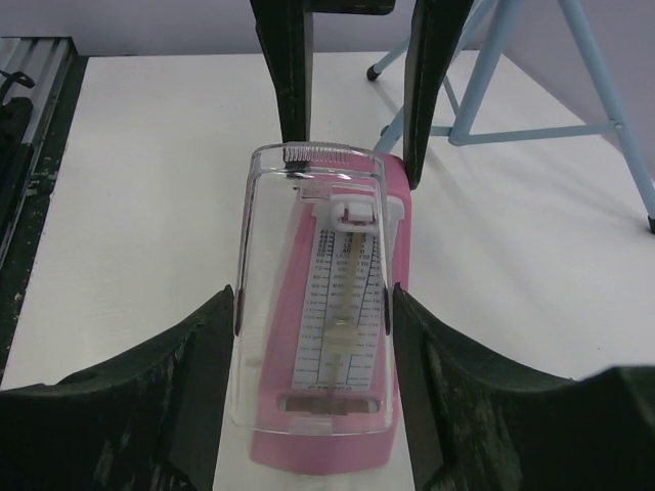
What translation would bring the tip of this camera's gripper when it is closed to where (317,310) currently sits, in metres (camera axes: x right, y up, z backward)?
(0.002, -0.002, 0.008)

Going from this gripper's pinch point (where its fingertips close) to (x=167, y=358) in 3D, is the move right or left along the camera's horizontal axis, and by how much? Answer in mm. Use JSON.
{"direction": "left", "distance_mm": 29}

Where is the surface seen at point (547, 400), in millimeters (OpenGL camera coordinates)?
(24, -17, -43)

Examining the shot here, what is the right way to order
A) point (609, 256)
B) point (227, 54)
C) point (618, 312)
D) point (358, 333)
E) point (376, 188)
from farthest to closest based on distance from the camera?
point (227, 54)
point (609, 256)
point (618, 312)
point (358, 333)
point (376, 188)

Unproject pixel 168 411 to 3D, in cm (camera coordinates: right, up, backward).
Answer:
(-3.2, -3.3, -8.0)

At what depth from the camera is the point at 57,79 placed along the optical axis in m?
0.556

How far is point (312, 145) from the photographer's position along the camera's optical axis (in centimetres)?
11.6

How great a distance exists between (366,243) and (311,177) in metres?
0.029

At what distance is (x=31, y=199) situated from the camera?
15.66 inches

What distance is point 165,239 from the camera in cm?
37.5

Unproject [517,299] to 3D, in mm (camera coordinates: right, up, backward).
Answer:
(172, -47, -367)

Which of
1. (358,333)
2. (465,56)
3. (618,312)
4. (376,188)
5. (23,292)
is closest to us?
(376,188)

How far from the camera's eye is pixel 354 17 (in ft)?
2.301

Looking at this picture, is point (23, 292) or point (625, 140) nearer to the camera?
point (23, 292)

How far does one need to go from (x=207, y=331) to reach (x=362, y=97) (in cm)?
54.5

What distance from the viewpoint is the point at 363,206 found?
0.413 ft

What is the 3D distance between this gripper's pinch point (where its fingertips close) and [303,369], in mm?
26

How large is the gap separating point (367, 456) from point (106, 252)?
0.924 feet

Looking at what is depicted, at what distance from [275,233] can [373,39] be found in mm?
727

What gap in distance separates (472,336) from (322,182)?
26.4 centimetres

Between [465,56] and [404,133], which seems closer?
[404,133]

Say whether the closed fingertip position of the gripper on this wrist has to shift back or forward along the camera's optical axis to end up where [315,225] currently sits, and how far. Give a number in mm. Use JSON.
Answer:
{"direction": "back", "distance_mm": 22}

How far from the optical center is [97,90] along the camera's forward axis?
1.758 feet

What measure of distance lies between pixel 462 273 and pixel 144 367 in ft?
1.121

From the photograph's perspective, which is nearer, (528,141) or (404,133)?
(404,133)

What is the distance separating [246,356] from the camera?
139mm

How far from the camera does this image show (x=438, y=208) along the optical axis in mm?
441
